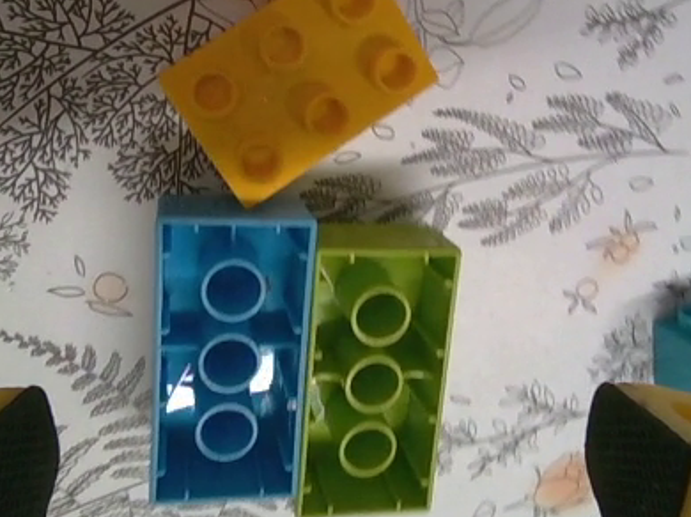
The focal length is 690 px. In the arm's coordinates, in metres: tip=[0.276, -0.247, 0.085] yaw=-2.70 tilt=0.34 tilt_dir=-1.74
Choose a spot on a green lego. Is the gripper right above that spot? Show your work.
Green lego: at (376, 369)
Spot straight below the gripper: (270, 293)
Error right in the image ≈ 0.024 m
Error up in the image ≈ -0.022 m
Image right, in the arm's axes = (cos(yaw), sin(yaw)) = (cos(-2.70), sin(-2.70)) = (-0.904, -0.427)
Image up, in the arm's axes = (-sin(yaw), cos(yaw)) = (0.427, -0.904)
Move = error right × image right + error up × image up = 0.024 × (-0.904, -0.427) + (-0.022) × (0.427, -0.904) = (-0.031, 0.010) m
Goal = tip + move = (0.276, -0.247) + (-0.031, 0.010) = (0.245, -0.237) m
Length of the move = √((-0.031)² + 0.010²) = 0.033 m
Lined up (within 0.02 m)? 0.033 ≥ 0.02, so no
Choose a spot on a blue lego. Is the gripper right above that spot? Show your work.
Blue lego: at (231, 351)
Spot straight below the gripper: (270, 293)
Error right in the image ≈ -0.009 m
Error up in the image ≈ -0.014 m
Image right, in the arm's axes = (cos(yaw), sin(yaw)) = (cos(-2.70), sin(-2.70)) = (-0.904, -0.427)
Image up, in the arm's axes = (-sin(yaw), cos(yaw)) = (0.427, -0.904)
Move = error right × image right + error up × image up = -0.009 × (-0.904, -0.427) + (-0.014) × (0.427, -0.904) = (0.002, 0.016) m
Goal = tip + move = (0.276, -0.247) + (0.002, 0.016) = (0.278, -0.231) m
Length of the move = √(0.002² + 0.016²) = 0.016 m
Lined up (within 0.02 m)? 0.016 < 0.02, so yes
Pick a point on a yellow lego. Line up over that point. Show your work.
Yellow lego: at (302, 77)
Spot straight below the gripper: (270, 293)
Error right in the image ≈ 0.007 m
Error up in the image ≈ 0.043 m
Image right, in the arm's axes = (cos(yaw), sin(yaw)) = (cos(-2.70), sin(-2.70)) = (-0.904, -0.427)
Image up, in the arm's axes = (-sin(yaw), cos(yaw)) = (0.427, -0.904)
Move = error right × image right + error up × image up = 0.007 × (-0.904, -0.427) + 0.043 × (0.427, -0.904) = (0.012, -0.042) m
Goal = tip + move = (0.276, -0.247) + (0.012, -0.042) = (0.288, -0.289) m
Length of the move = √(0.012² + (-0.042)²) = 0.044 m
Lined up already (within 0.02 m)? 0.044 ≥ 0.02, so no
